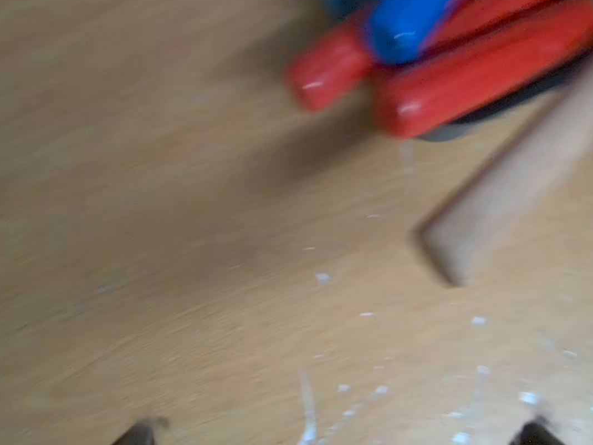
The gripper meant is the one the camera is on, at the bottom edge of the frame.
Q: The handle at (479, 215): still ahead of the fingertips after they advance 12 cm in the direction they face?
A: No.
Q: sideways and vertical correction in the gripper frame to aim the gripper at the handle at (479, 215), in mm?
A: 56 mm to the right; 32 mm up.
